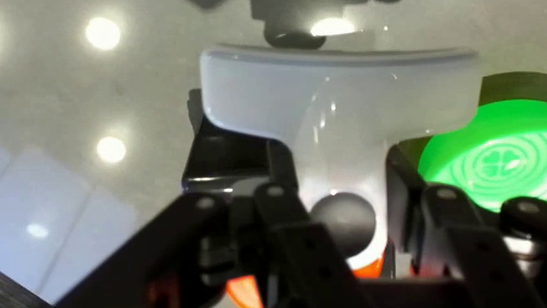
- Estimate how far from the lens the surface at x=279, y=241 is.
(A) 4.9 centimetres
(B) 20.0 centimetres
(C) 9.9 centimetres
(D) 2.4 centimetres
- C
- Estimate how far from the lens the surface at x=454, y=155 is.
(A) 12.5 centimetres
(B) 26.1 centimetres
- B
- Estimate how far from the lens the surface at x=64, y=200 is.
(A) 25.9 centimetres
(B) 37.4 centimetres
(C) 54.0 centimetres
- B
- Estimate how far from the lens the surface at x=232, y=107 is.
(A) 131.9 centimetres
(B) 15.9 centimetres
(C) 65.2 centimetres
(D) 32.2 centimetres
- B
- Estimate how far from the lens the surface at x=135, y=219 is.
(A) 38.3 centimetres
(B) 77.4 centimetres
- A
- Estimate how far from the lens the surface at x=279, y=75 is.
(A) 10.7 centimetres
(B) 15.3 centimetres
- B
